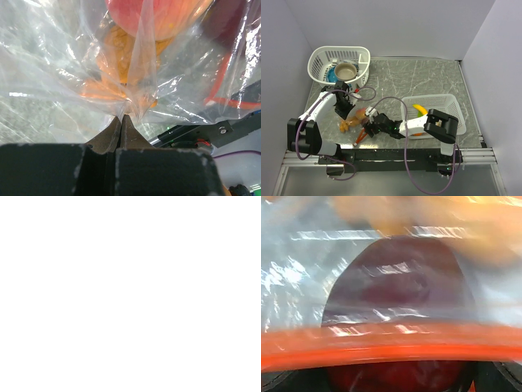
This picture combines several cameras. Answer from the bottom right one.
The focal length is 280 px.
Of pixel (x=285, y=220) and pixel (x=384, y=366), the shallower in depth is pixel (x=384, y=366).
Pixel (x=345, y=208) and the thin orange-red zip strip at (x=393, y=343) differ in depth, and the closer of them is the thin orange-red zip strip at (x=393, y=343).
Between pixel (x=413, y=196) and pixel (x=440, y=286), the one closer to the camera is pixel (x=440, y=286).
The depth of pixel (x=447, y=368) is 10.7 centimetres.
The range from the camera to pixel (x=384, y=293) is 12.1 centimetres.
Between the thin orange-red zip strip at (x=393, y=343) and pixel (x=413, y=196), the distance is 12.0 centimetres.
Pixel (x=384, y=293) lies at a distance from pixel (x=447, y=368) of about 4.1 centimetres.
